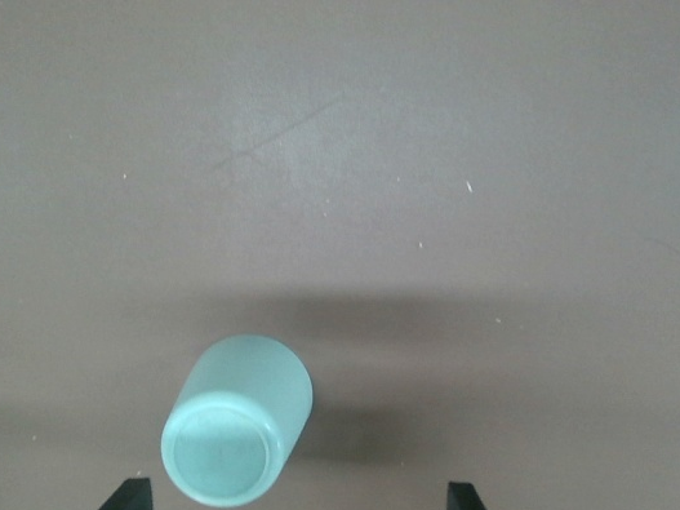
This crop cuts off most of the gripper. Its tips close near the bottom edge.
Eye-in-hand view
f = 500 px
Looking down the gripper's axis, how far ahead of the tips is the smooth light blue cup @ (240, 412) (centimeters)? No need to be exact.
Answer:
6 centimetres
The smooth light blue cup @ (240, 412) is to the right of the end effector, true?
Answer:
No
